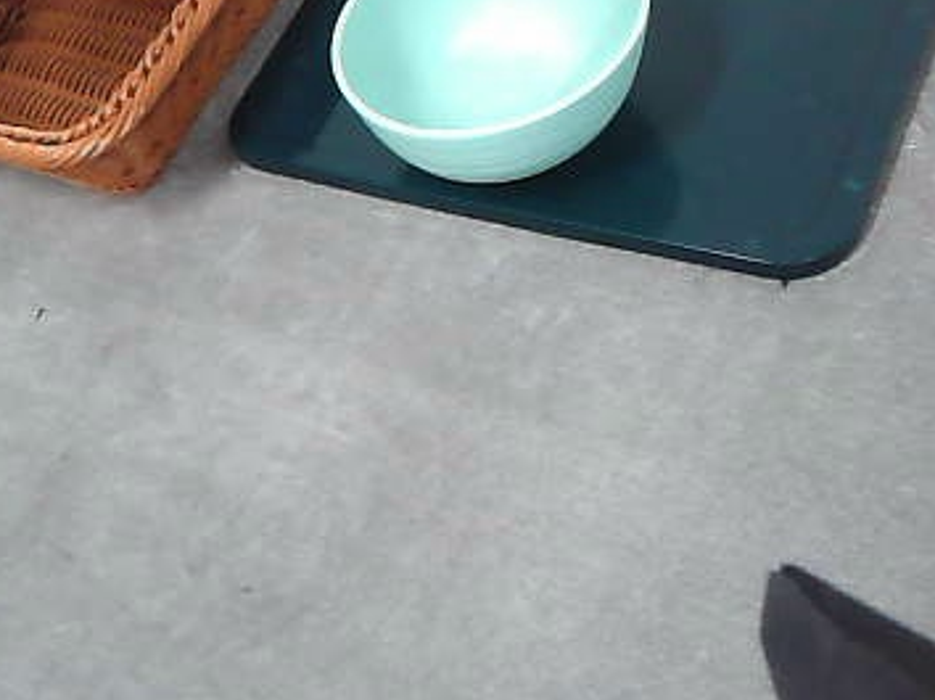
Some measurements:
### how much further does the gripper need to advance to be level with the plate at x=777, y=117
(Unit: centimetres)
34.3 cm

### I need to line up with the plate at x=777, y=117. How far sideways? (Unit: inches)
Right 6.7 in

